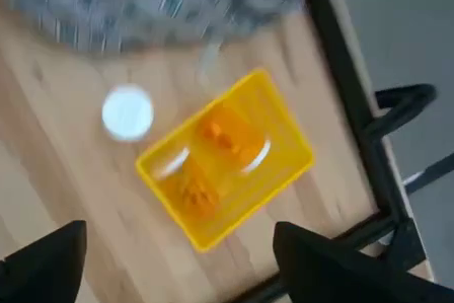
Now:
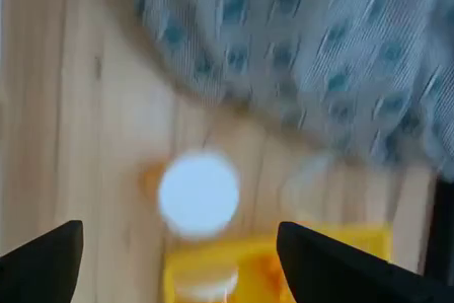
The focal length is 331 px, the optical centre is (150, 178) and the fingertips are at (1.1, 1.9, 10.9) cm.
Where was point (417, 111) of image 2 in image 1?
out of view
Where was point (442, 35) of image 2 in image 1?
out of view
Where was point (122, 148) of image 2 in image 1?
[82, 112]
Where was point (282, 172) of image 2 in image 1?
[193, 69]
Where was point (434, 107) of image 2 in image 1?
out of view
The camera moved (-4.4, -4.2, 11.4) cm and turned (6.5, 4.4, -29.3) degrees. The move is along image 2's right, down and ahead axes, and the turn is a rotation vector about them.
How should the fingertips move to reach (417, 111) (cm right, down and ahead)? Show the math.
In image 1: out of view, so can't triangulate
Depth ≈ 20.7 cm
Right of the camera ≈ 16.9 cm
Down from the camera ≈ -4.2 cm
From the fingertips = (right, down, depth) - fingertips = (16.9, -4.2, 20.7) - (1.1, 1.9, 10.9) = (15.8, -6.1, 9.8) cm
If I closed now, would that point be between the fingertips? no
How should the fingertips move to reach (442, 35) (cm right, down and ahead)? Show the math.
In image 1: out of view, so can't triangulate
Depth ≈ 18.5 cm
Right of the camera ≈ 16.5 cm
Down from the camera ≈ -8.1 cm
From the fingertips = (right, down, depth) - fingertips = (16.5, -8.1, 18.5) - (1.1, 1.9, 10.9) = (15.4, -10.0, 7.6) cm
If I closed now, would that point be between the fingertips? no
